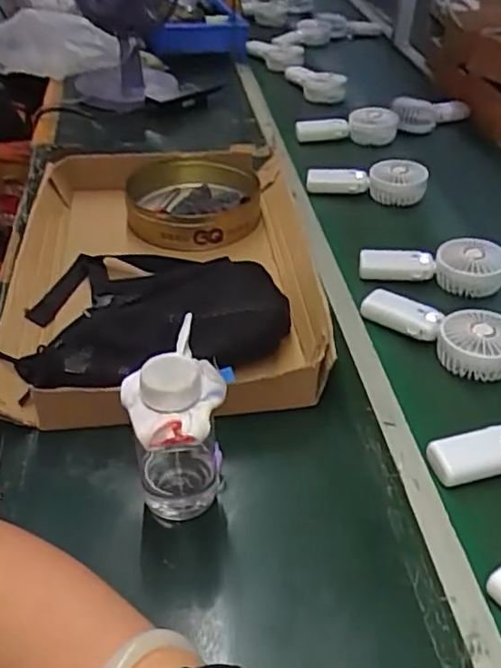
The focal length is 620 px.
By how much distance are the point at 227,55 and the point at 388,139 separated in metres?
0.397

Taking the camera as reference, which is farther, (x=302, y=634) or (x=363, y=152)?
(x=363, y=152)

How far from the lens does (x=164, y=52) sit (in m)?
1.230

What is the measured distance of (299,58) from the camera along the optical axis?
131.7 cm

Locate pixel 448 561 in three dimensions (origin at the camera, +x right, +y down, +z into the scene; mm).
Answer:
(164, 188, 495)

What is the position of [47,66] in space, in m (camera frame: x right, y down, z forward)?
(-0.374, -0.487, 1.194)

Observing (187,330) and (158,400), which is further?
(187,330)

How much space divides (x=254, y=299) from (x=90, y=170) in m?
0.368

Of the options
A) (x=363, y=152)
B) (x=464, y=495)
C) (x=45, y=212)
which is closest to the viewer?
(x=464, y=495)

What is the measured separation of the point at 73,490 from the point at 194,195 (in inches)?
18.68

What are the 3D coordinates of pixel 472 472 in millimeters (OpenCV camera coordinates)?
(204, 128, 560)

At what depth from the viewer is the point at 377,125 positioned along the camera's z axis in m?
1.113

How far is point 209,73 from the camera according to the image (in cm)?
122.8

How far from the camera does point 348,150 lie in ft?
3.768

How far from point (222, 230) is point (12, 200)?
0.801 m

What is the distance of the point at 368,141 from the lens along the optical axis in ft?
3.711

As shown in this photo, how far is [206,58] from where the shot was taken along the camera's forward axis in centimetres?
128.2

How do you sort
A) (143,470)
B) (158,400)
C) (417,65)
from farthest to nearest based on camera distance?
1. (417,65)
2. (143,470)
3. (158,400)

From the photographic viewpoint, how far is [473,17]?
1346 mm

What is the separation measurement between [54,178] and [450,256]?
536mm

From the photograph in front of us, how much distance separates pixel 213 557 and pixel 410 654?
0.539 feet

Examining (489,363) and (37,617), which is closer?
(37,617)

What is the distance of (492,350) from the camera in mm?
658
